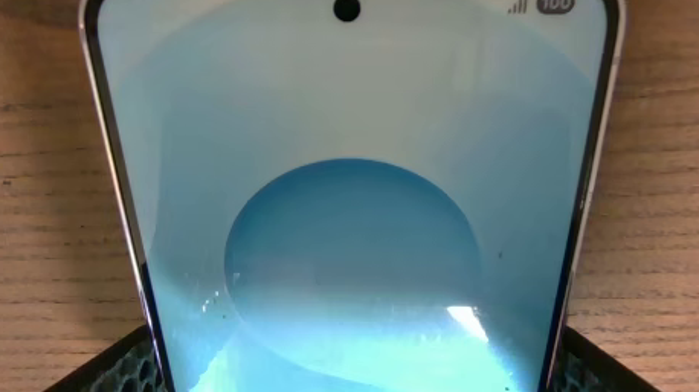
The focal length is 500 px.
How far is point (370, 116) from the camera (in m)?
0.07
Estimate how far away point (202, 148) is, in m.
0.07
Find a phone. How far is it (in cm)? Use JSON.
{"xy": [353, 102], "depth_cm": 6.9}
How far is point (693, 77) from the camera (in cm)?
7.4
